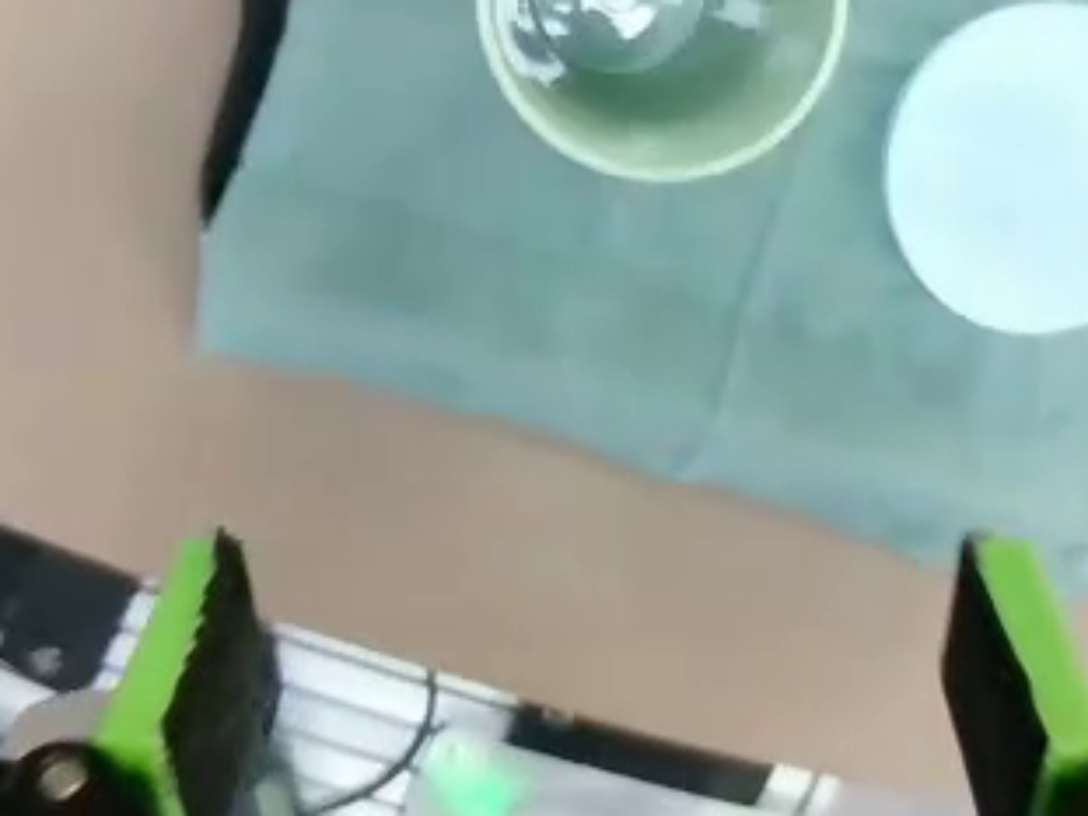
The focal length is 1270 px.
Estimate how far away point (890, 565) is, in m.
0.51
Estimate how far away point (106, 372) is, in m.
0.48
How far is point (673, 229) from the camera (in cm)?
46.8
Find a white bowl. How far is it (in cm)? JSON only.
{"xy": [1044, 124], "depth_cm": 41.9}
